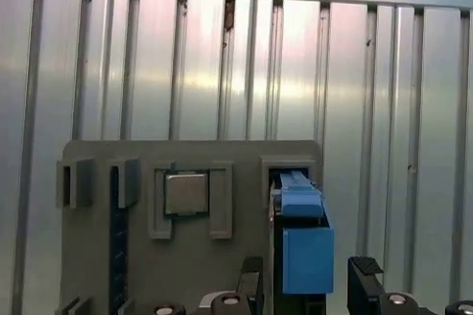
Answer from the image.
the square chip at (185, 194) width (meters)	0.032
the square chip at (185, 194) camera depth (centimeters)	29.4
